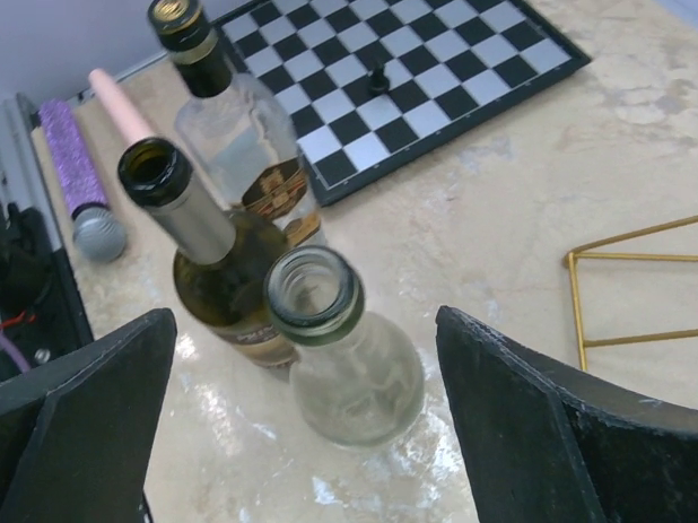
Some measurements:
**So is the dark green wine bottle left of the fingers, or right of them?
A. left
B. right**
A.

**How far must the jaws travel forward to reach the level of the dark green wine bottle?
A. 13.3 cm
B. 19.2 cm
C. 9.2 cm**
C.

